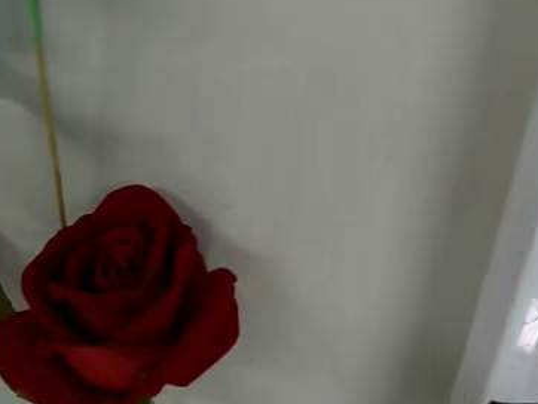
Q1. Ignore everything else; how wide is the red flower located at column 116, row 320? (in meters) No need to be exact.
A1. approximately 0.09 m

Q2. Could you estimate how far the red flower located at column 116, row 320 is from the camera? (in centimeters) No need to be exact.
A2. approximately 21 cm

